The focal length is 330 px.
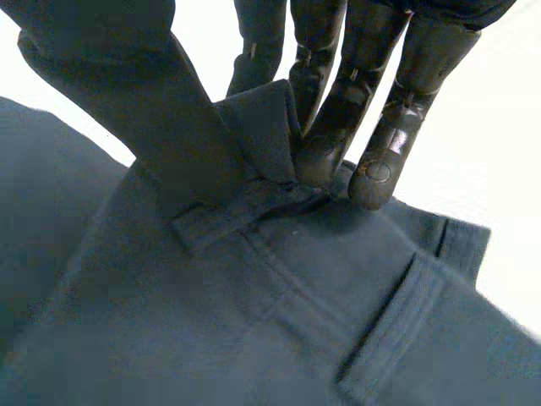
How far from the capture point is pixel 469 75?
2.400 ft

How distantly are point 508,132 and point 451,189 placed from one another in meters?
0.147

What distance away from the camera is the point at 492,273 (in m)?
0.569

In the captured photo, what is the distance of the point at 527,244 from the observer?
55.1cm

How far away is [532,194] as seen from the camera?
0.572m

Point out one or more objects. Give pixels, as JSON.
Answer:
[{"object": "shorts", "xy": [279, 321]}]

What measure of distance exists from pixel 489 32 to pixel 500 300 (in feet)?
1.924

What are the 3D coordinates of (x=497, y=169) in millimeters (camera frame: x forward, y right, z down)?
(624, 435, -58)

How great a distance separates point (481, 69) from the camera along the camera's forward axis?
71.8 cm

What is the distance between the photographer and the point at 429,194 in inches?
27.40

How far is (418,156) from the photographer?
746mm

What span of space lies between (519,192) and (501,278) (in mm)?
158

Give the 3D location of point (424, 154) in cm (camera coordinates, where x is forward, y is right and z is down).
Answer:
(73.6, 34.9, -10.2)

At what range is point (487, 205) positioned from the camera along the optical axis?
0.613m

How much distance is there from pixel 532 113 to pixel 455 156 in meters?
0.146
